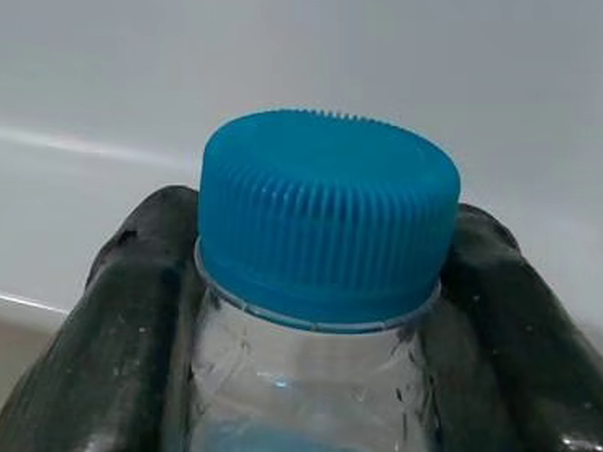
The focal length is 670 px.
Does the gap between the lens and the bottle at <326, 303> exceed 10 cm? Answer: Nope
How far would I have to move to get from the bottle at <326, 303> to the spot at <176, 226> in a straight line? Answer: 2.1 cm
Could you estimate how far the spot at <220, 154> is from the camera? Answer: 7.3 cm
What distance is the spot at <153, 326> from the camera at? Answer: 6.3 cm
